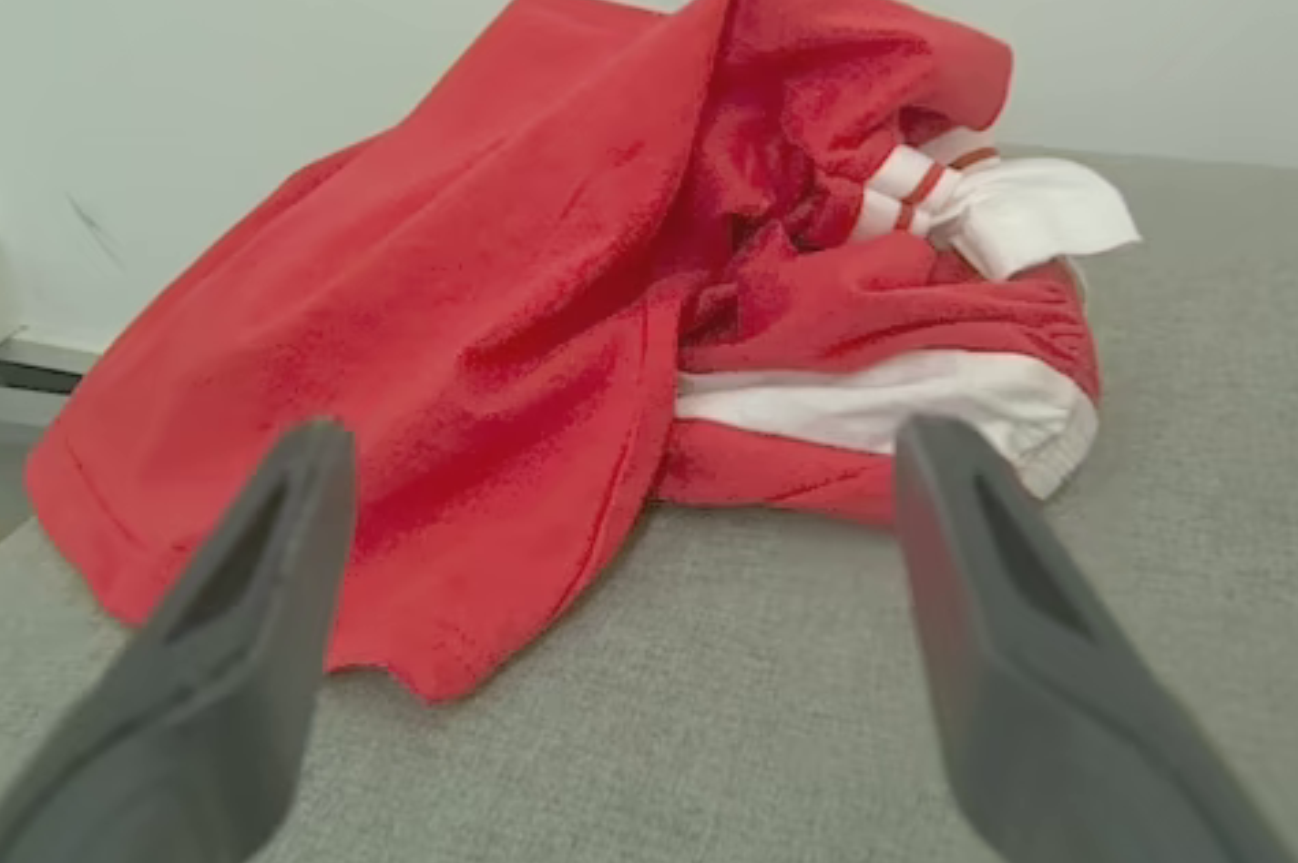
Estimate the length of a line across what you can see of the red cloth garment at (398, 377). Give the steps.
Real size ≈ 28.8 cm
Edges: (33, 507), (1001, 164)
Size in the image = √((1001 - 33)² + (507 - 164)²) = 1027 px
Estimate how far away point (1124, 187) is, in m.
0.469
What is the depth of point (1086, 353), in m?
0.309
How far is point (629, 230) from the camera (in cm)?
31.6
